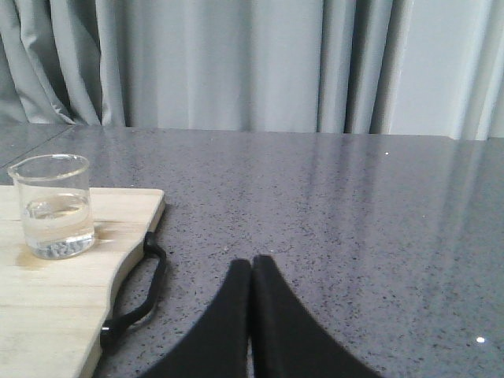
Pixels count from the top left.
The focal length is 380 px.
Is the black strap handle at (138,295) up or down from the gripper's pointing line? down
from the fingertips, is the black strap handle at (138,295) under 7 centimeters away nope
